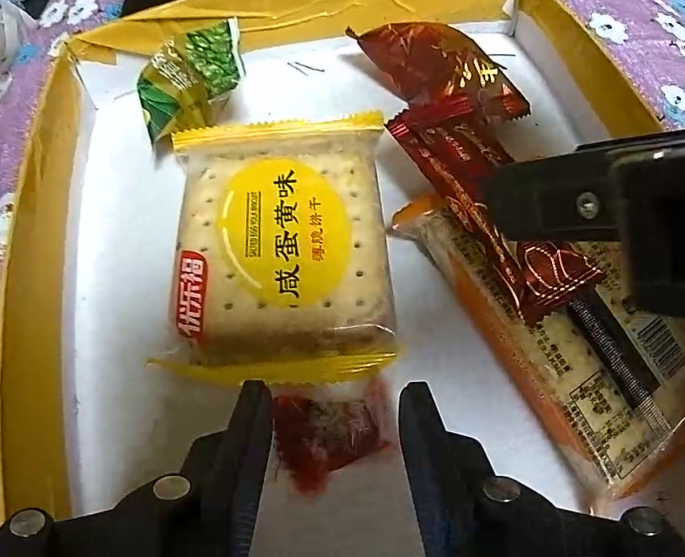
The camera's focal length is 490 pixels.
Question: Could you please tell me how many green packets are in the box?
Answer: Just one.

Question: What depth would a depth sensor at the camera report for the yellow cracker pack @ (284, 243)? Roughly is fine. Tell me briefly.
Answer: Estimated at 15 cm.

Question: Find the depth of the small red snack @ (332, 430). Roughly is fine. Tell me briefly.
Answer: Depth: 15 cm.

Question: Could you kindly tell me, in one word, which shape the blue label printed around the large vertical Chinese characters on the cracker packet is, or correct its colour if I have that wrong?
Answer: Yellow

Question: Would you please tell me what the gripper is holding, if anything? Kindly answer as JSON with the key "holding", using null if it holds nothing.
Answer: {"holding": null}

